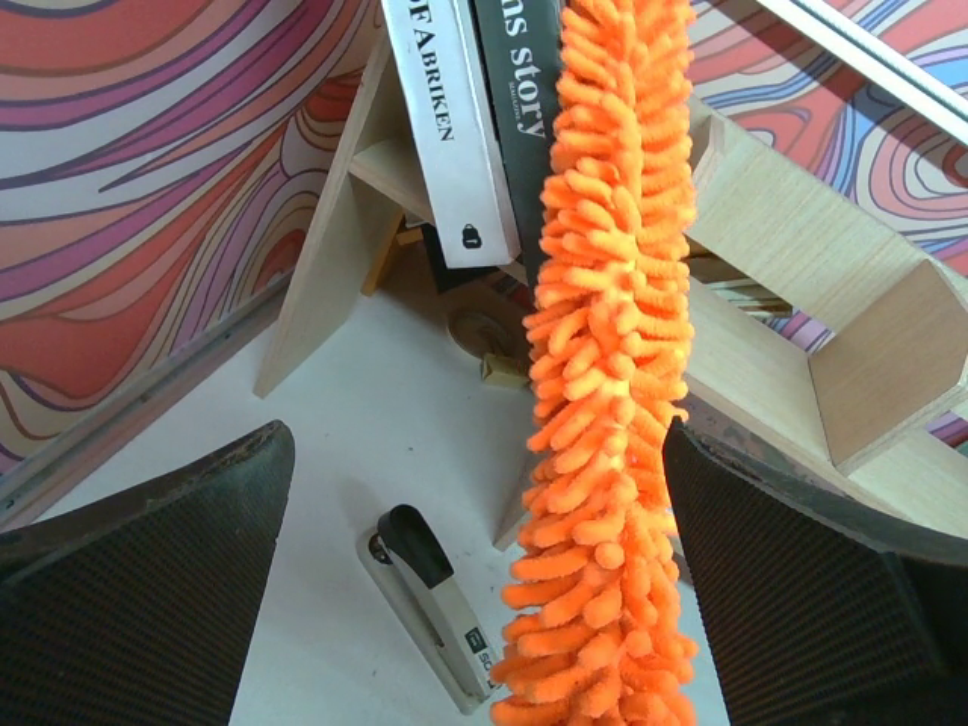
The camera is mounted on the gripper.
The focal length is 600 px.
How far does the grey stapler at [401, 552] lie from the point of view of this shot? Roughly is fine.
43 centimeters

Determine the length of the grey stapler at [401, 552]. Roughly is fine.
14 centimeters

